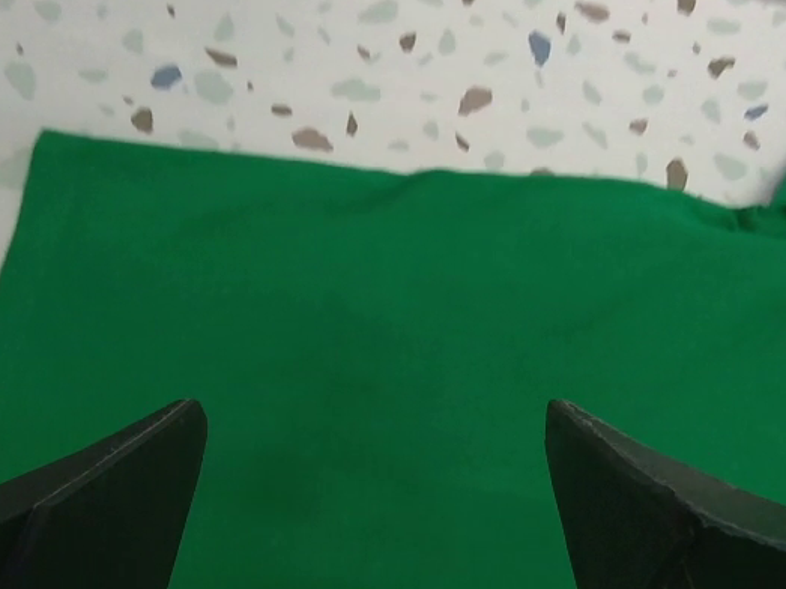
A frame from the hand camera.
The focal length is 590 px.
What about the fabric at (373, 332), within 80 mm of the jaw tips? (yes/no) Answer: No
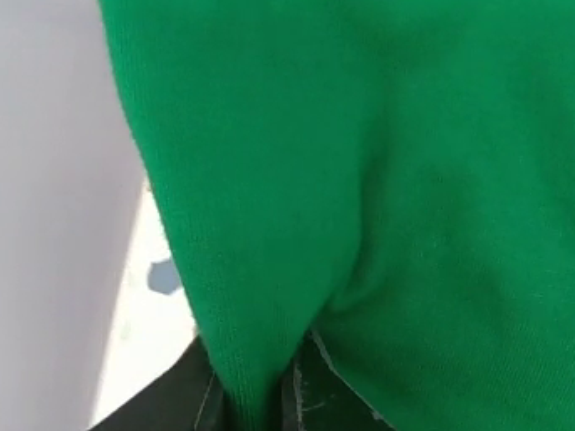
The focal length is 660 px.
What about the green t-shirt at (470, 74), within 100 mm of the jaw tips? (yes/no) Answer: Yes
